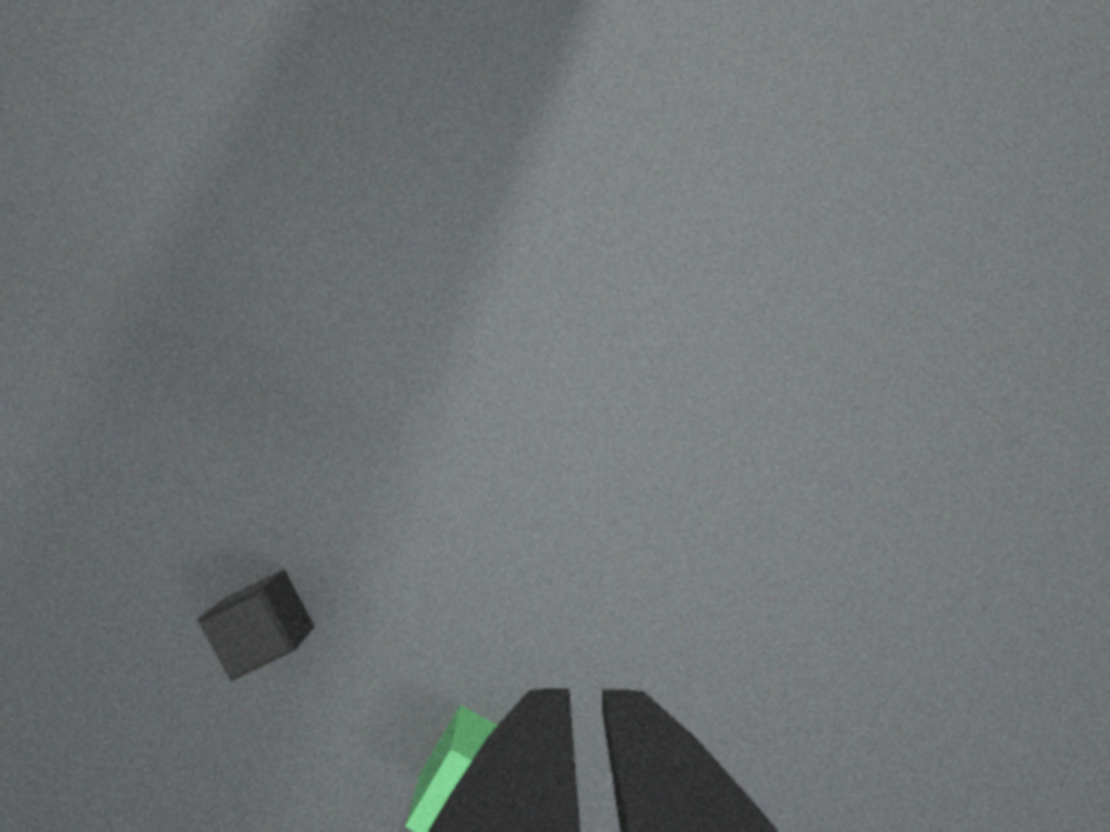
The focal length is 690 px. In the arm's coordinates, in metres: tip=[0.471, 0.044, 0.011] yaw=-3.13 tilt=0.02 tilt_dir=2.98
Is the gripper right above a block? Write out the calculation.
Block: at (257, 624)
Going straight down, the gripper lands at: (562, 561)
Offset right in the image ≈ -0.086 m
Offset up in the image ≈ -0.012 m
Image right, in the arm's axes = (cos(yaw), sin(yaw)) = (cos(-3.13), sin(-3.13)) = (-1.000, -0.012)
Image up, in the arm's axes = (-sin(yaw), cos(yaw)) = (0.012, -1.000)
Move = offset right × image right + offset up × image up = -0.086 × (-1.000, -0.012) + (-0.012) × (0.012, -1.000) = (0.086, 0.013) m
Target = tip + move = (0.471, 0.044) + (0.086, 0.013) = (0.557, 0.057) m
Length of the move = √(0.086² + 0.013²) = 0.087 m
Lined up (within 0.02 m)? 0.087 ≥ 0.02, so no
